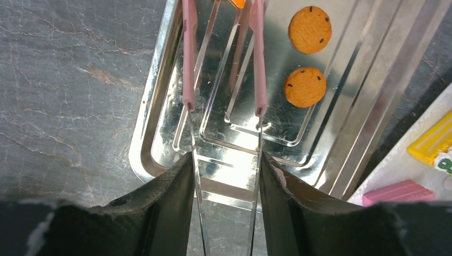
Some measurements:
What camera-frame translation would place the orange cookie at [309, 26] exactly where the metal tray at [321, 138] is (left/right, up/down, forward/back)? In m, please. right 0.027m; down 0.110m; forward 0.040m
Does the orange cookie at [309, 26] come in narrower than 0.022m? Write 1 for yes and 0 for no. 0
